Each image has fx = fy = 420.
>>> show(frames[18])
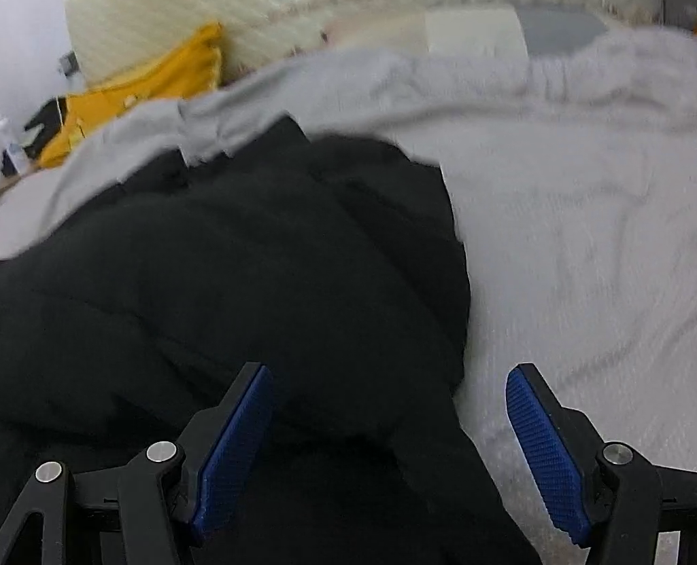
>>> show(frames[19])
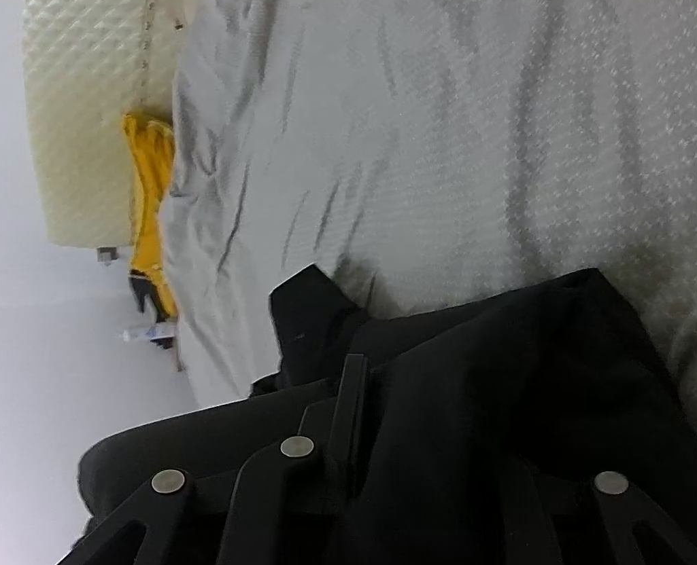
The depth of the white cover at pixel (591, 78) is 13.1 cm.
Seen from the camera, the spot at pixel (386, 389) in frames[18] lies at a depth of 17.0 cm.
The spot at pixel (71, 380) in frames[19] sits 151.7 cm from the camera.
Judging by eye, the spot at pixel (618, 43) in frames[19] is 11.5 cm from the camera.
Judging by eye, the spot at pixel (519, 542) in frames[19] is 5.5 cm from the camera.
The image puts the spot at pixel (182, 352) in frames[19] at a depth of 125.3 cm.
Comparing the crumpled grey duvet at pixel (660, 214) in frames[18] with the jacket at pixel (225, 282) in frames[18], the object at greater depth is the crumpled grey duvet.
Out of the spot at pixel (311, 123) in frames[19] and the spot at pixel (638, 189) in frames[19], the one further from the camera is the spot at pixel (311, 123) in frames[19].
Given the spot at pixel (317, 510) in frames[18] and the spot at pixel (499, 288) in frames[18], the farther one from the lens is the spot at pixel (499, 288) in frames[18].
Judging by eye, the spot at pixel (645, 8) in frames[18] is 69.3 cm from the camera.
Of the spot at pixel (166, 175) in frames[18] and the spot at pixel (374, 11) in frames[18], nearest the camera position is the spot at pixel (166, 175) in frames[18].
